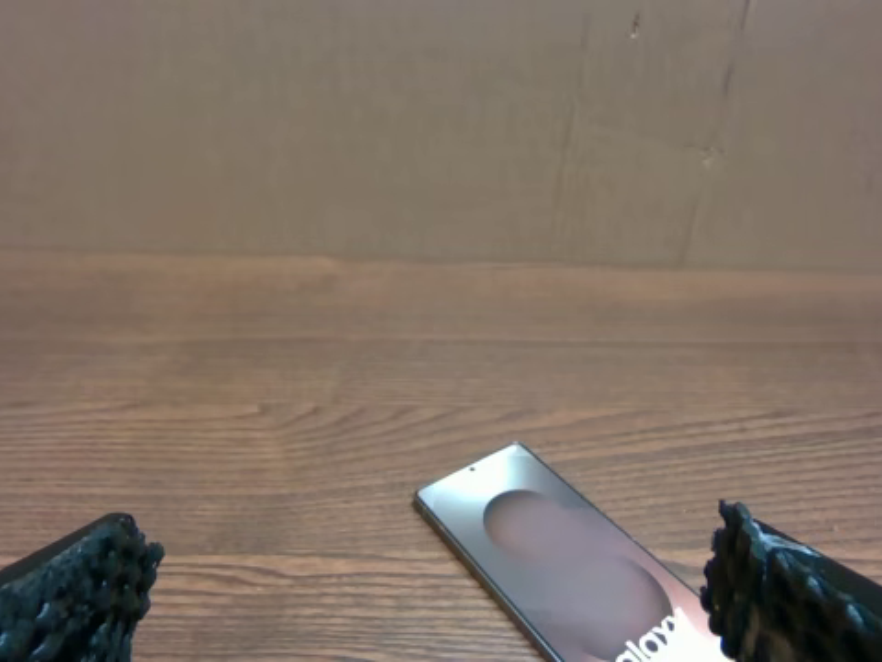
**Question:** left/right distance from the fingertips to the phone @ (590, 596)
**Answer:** Right: 7.4cm

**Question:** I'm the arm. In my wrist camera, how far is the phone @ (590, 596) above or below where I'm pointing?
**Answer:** Down: 16.5cm

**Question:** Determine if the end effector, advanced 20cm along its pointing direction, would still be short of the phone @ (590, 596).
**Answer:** No

